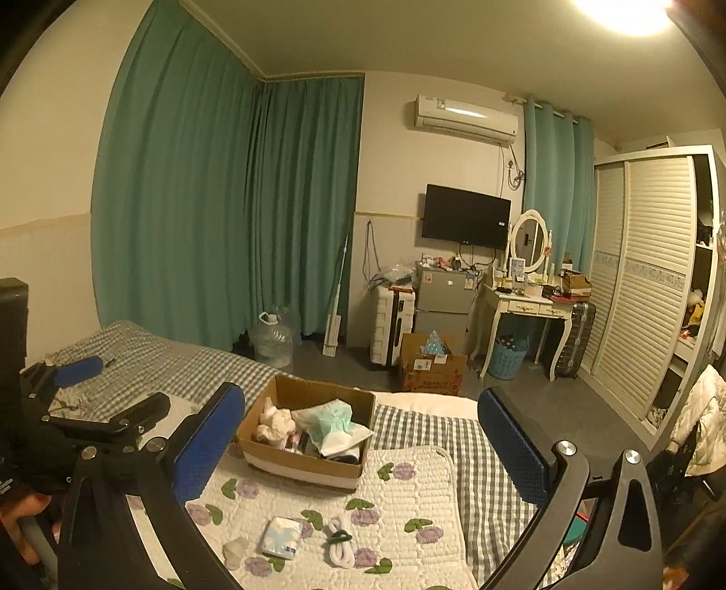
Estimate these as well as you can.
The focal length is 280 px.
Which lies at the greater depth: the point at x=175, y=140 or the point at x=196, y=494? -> the point at x=175, y=140
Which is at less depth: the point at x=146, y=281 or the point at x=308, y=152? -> the point at x=146, y=281
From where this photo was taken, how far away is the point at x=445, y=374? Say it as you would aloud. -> six feet
